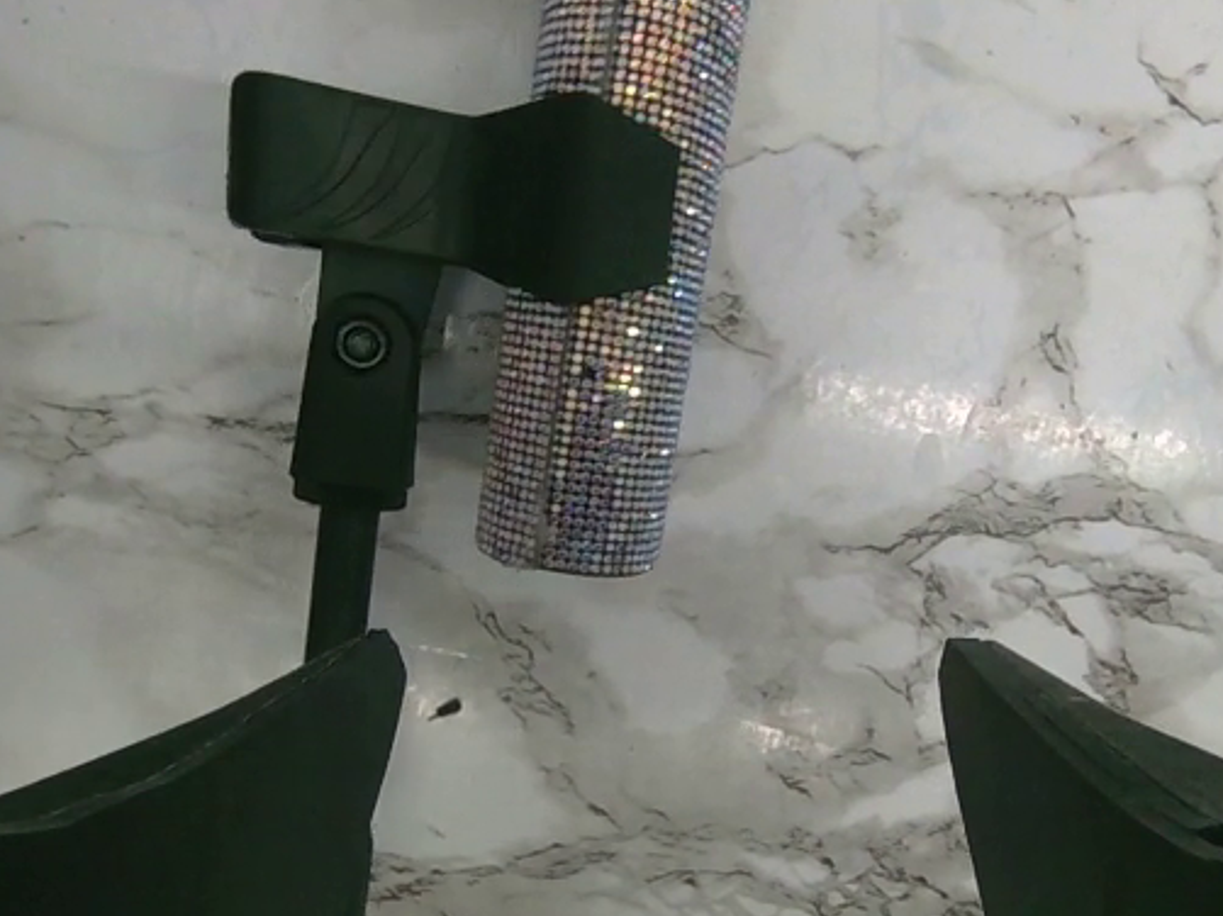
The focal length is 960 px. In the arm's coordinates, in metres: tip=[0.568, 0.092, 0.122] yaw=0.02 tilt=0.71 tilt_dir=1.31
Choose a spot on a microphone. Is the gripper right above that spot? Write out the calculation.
Microphone: at (644, 20)
Going straight down, the gripper lands at: (605, 543)
Gap right in the image ~ 0.004 m
Gap up in the image ~ 0.107 m
Image right, in the arm's axes = (cos(yaw), sin(yaw)) = (cos(0.02), sin(0.02)) = (1.000, 0.020)
Image up, in the arm's axes = (-sin(yaw), cos(yaw)) = (-0.020, 1.000)
Move = gap right * image right + gap up * image up = 0.004 * (1.000, 0.020) + 0.107 * (-0.020, 1.000) = (0.002, 0.107) m
Target = tip + move = (0.568, 0.092) + (0.002, 0.107) = (0.570, 0.199) m
Distance to move = sqrt(0.002**2 + 0.107**2) = 0.107 m
Lined up (within 0.02 m)? 0.107 >= 0.02, so no
